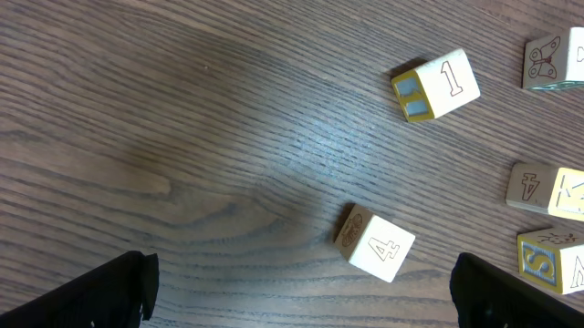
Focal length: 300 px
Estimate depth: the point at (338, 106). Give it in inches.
7.3

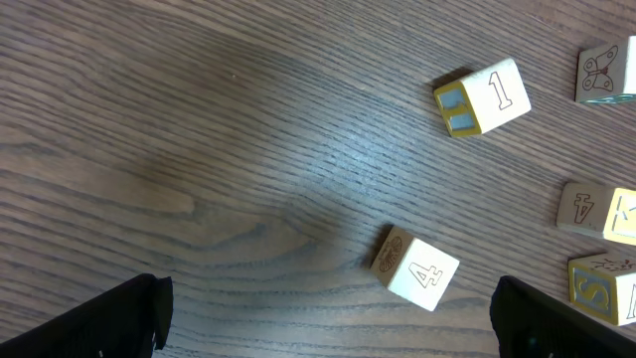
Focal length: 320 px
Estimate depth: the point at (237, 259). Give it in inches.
7.1

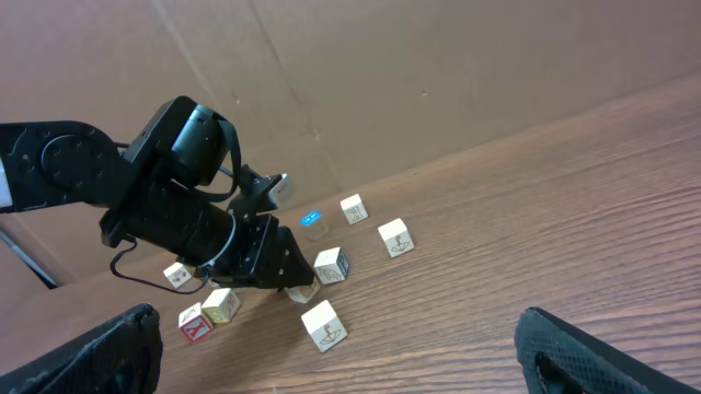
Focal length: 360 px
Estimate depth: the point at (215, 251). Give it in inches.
13.1

